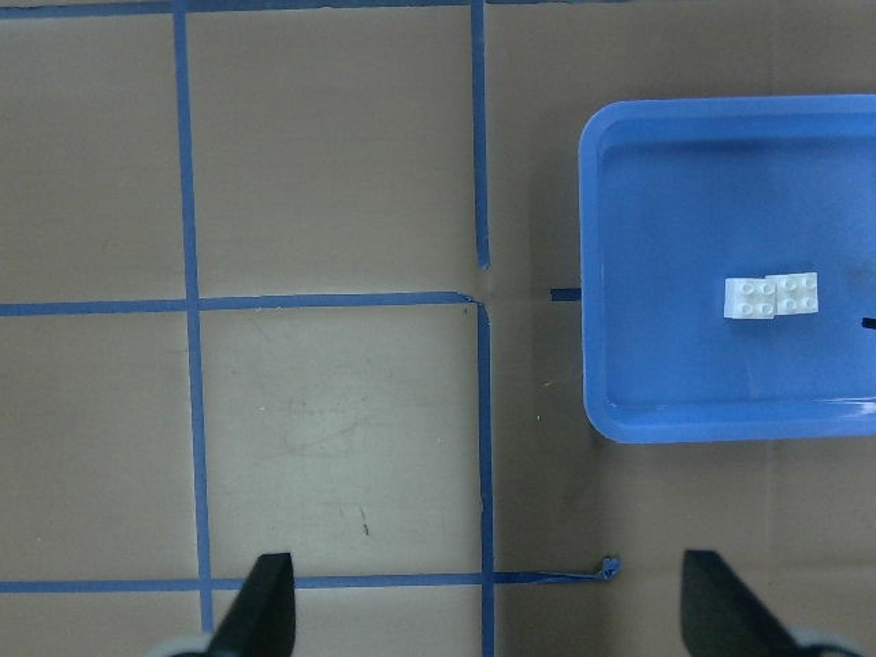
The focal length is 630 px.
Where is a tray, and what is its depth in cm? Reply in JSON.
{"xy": [685, 205], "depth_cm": 52.0}
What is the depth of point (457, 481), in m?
0.536
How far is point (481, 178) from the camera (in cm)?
52.0
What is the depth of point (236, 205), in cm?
52.2
